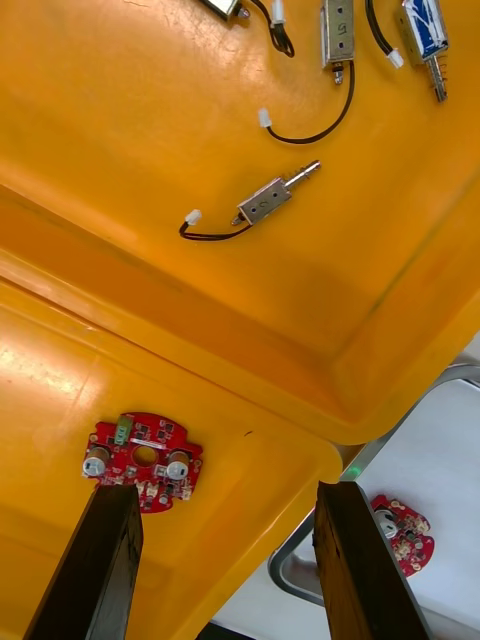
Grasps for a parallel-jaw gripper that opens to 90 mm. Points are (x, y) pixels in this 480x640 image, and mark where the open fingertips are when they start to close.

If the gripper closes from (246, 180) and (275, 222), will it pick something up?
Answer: Yes

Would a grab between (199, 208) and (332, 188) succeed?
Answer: No

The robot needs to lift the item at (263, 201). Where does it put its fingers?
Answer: [[252, 169], [289, 217]]

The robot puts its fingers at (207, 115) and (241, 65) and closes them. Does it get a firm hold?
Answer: No

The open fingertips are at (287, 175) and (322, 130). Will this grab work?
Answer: No

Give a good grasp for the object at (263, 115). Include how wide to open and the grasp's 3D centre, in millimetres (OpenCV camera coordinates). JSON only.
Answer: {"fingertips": [[254, 158], [283, 90]], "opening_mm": 38, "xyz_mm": [22, -105, 222]}

